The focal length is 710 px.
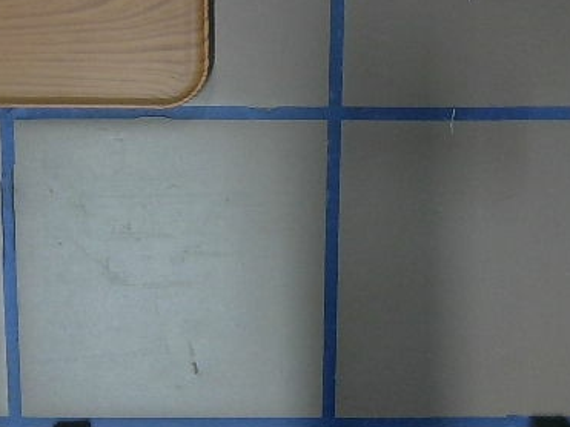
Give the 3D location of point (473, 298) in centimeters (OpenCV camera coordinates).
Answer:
(14.3, 6.4, 55.0)

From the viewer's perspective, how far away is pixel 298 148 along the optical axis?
524mm

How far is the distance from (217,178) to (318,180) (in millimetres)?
75

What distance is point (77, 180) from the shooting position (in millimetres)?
520

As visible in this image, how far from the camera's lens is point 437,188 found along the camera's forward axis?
534 millimetres

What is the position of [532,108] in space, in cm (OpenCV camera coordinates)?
(18.2, -7.8, 52.8)

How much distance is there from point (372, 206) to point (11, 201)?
0.882 feet

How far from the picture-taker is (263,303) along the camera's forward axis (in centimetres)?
54.2

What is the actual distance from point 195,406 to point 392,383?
152 mm

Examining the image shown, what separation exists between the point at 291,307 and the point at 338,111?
15.2 centimetres

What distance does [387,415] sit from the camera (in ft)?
1.84

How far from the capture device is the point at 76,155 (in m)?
0.52

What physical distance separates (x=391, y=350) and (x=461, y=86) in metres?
0.21

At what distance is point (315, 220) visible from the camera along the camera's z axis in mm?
534

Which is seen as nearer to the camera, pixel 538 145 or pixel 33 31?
pixel 33 31

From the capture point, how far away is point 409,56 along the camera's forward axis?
0.52 m

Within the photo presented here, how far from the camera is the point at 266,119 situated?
0.52m

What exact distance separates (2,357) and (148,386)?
0.11m

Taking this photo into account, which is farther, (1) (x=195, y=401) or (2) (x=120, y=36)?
(1) (x=195, y=401)

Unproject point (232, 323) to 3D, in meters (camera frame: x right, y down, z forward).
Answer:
(-0.040, 0.083, 0.543)

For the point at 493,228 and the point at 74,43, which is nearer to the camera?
the point at 74,43
